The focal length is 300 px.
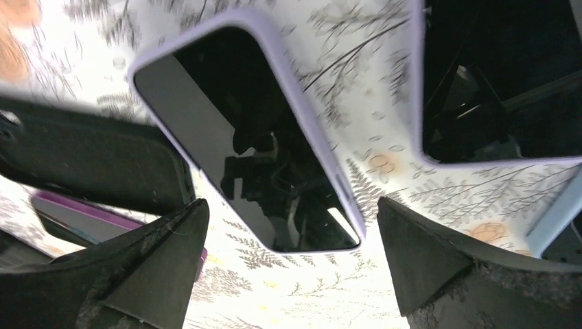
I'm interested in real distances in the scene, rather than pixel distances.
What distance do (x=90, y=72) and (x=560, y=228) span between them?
247 millimetres

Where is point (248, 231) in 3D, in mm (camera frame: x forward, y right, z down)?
(221, -34, 47)

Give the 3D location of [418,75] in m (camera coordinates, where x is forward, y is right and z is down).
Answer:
(0.106, 0.045, -0.033)

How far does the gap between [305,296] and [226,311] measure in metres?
0.127

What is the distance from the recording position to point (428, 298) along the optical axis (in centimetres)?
9.3

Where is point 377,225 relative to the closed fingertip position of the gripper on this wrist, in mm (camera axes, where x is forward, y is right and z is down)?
(39, 54, 18)

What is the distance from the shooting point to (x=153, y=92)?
138 millimetres

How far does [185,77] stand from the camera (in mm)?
129

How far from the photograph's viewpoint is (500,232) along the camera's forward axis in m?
0.170

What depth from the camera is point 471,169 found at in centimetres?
14.5

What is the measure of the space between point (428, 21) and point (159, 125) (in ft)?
0.420

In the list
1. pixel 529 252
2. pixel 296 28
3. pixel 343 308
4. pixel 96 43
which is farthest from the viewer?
pixel 343 308

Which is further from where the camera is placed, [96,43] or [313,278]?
[313,278]

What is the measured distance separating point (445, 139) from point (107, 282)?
4.92 inches

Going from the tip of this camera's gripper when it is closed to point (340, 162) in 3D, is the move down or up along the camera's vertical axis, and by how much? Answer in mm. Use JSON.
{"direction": "up", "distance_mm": 21}

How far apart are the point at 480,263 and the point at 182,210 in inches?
4.09

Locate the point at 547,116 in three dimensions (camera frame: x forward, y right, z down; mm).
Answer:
(108, 93, -19)

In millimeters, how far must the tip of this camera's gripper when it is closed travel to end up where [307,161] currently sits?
23

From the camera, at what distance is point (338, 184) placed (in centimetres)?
15.7

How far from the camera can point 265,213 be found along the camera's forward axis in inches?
7.23

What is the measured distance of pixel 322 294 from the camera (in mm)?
268

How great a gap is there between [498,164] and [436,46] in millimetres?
61

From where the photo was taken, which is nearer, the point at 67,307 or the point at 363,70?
the point at 67,307

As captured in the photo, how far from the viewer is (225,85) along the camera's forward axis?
0.127m

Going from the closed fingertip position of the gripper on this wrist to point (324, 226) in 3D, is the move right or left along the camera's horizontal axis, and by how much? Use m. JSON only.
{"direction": "right", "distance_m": 0.019}

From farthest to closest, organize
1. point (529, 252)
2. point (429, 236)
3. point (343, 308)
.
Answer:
point (343, 308) → point (529, 252) → point (429, 236)

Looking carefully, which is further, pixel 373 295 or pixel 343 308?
pixel 343 308
